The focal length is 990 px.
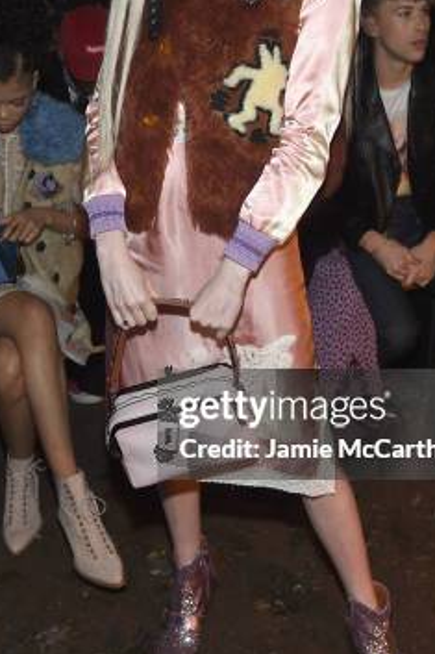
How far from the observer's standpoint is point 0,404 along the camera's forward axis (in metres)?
3.15

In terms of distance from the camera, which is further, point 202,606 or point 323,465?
point 202,606

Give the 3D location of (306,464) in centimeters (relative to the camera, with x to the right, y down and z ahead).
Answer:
(21, 32, 235)

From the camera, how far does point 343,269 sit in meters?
3.25

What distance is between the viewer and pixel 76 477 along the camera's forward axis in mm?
3112

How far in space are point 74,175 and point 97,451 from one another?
1124mm

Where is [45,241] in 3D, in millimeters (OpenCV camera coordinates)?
(-563, -279, 3241)

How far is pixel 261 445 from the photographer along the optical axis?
2.32 meters

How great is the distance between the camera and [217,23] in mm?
2050

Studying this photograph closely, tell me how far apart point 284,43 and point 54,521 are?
1.98 m

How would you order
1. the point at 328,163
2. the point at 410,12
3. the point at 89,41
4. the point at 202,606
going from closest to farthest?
the point at 328,163, the point at 202,606, the point at 410,12, the point at 89,41

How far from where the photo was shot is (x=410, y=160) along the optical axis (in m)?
3.57

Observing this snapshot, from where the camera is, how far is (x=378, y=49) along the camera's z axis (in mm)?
3508

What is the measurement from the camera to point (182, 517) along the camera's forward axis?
8.87 ft

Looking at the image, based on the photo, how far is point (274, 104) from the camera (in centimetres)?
207

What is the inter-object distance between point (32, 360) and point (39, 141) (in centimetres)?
71

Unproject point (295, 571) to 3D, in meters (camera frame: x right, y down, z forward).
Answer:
(0.24, 0.76, 3.17)

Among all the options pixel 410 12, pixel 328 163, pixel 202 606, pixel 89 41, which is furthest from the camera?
pixel 89 41

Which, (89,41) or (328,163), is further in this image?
(89,41)

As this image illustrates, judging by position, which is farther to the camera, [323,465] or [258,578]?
[258,578]

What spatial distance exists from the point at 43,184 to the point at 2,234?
0.73ft

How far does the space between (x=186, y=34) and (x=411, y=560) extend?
188 centimetres

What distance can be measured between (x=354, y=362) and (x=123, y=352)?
44.3 inches
